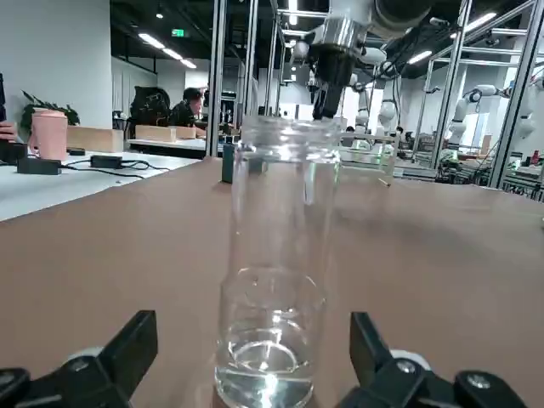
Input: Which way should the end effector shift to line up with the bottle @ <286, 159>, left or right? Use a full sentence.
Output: To center on the bottle @ <286, 159>, the arm must translate right.
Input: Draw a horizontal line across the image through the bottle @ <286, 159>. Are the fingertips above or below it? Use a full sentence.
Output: In the image, the fingertips are below the bottle @ <286, 159>.
